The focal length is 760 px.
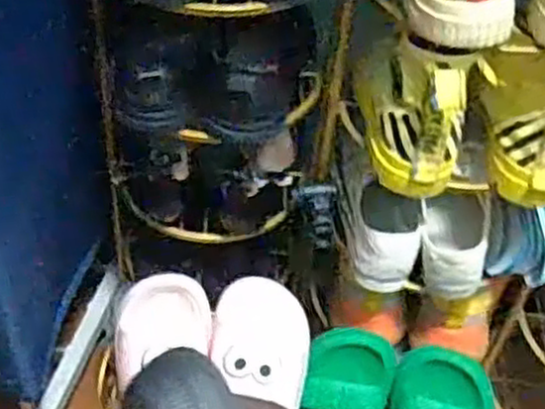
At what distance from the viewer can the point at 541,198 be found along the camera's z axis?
2.325ft

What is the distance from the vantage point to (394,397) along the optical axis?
88.1 cm

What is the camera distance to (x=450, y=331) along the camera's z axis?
2.855 feet

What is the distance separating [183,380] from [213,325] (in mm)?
424

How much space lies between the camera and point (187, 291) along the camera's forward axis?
852mm

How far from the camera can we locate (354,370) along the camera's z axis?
2.890 feet

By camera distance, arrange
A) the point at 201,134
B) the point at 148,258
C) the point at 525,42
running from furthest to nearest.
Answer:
the point at 148,258, the point at 201,134, the point at 525,42

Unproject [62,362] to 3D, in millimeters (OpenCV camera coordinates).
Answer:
(-271, 205, 959)

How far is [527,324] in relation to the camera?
0.977m

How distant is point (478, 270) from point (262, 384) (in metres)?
0.256

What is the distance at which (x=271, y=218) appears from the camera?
866 millimetres

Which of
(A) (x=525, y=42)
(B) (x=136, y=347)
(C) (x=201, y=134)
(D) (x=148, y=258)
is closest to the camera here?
(A) (x=525, y=42)

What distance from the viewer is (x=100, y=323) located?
103.6cm

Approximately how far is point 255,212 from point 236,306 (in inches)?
4.36

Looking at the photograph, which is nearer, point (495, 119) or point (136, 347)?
point (495, 119)

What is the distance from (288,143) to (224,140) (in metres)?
0.139

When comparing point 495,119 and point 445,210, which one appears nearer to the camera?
point 495,119

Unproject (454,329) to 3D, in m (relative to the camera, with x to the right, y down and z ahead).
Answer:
(0.203, 0.141, 0.870)

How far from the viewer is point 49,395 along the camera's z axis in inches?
36.85

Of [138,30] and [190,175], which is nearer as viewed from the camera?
[138,30]

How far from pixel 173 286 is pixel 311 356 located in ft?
0.602

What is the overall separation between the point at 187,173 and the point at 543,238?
0.381m

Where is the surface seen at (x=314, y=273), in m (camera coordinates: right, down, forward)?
(0.052, 0.088, 0.966)
